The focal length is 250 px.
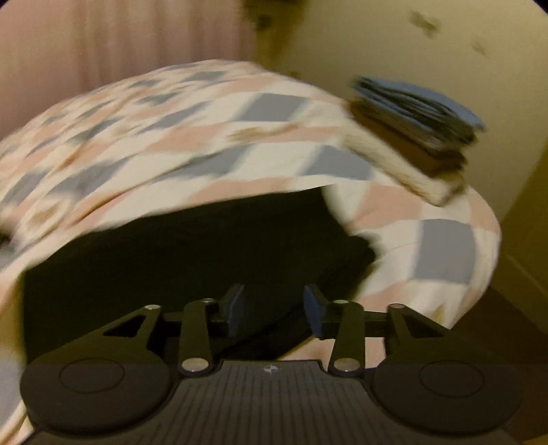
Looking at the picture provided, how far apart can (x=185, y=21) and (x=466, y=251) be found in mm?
2045

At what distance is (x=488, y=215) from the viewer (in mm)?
425

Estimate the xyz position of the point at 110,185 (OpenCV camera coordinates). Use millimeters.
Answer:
(-317, -88, 424)

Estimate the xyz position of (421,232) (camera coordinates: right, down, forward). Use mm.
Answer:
(227, 3, 341)

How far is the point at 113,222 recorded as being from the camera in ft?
1.15

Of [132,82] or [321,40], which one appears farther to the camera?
[321,40]

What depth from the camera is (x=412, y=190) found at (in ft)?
1.47

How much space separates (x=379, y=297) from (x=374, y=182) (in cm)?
26.6

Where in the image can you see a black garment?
[192,246]

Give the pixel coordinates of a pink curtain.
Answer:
(120,34)

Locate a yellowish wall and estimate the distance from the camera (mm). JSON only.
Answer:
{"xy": [445, 51], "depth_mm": 887}

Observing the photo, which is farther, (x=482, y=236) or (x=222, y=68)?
(x=222, y=68)

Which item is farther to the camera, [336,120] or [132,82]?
[132,82]

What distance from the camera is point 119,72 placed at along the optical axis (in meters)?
1.29

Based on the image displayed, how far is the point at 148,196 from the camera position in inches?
15.63

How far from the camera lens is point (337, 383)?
4.9cm

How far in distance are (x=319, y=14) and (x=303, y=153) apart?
176.4cm

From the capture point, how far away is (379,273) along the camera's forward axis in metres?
0.29

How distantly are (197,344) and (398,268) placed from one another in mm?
290

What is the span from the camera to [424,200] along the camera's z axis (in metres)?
0.42
